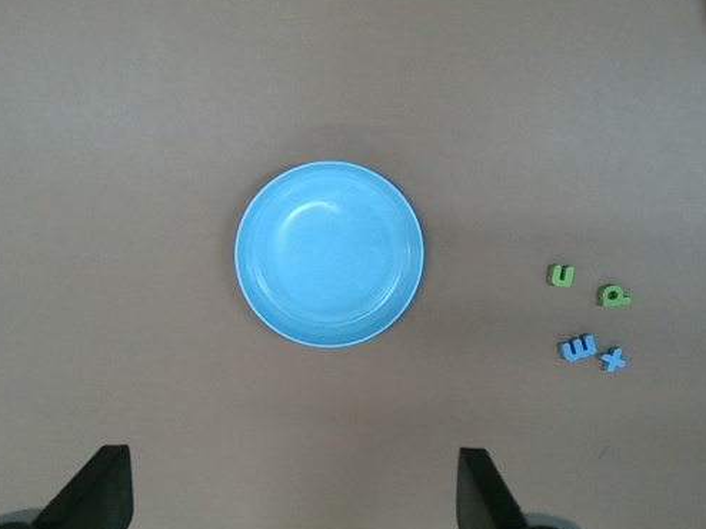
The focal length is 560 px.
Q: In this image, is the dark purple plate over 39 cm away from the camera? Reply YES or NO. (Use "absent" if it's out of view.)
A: absent
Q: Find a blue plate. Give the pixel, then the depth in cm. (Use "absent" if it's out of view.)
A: x=327, y=255, 60.7 cm
